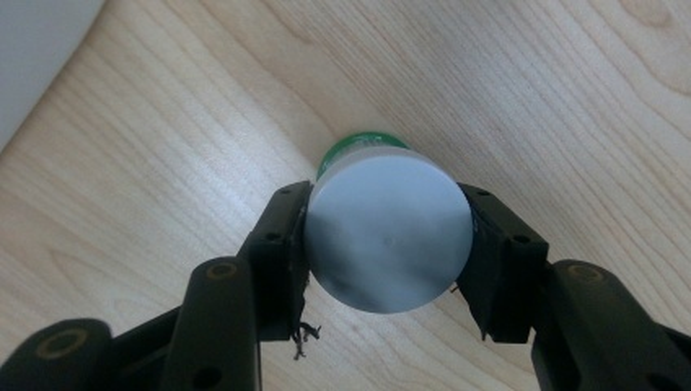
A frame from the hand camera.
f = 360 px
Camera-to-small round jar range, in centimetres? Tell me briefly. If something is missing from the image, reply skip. Roughly 7.9 cm from the viewpoint.
